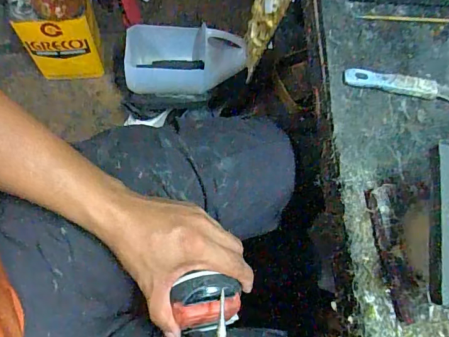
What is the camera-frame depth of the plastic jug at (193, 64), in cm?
87.1
